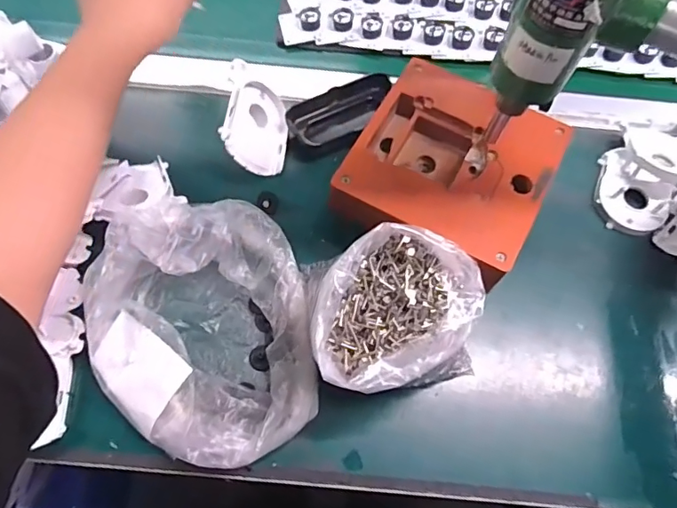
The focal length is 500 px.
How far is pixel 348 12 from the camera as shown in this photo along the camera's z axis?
1.739 feet

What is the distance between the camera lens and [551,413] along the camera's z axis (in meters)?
0.399

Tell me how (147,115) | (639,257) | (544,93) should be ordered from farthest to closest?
(147,115) → (639,257) → (544,93)

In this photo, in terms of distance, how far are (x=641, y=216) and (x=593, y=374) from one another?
15.6 centimetres

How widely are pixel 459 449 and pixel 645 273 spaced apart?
23.9 centimetres

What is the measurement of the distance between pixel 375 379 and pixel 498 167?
0.199 meters

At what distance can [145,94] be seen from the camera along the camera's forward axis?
0.515m

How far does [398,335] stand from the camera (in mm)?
333

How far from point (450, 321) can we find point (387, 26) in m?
0.354

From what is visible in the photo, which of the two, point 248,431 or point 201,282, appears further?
point 201,282

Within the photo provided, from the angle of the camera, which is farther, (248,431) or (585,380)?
(585,380)

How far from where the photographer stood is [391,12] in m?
0.552

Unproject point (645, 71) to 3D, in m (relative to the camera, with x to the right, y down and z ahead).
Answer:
(0.324, -0.192, 0.532)

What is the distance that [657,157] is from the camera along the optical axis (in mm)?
464

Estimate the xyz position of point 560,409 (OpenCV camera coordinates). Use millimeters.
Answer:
(176, 124, 400)

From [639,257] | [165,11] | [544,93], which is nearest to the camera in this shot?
[544,93]

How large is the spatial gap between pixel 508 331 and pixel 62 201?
341 millimetres

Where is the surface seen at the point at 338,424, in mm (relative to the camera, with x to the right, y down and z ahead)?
(0, 129, 383)

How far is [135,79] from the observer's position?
49.7cm

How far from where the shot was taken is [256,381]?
0.398 metres

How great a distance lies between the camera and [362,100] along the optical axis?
0.490 metres

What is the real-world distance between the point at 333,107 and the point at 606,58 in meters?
0.296

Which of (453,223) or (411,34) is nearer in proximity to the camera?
(453,223)
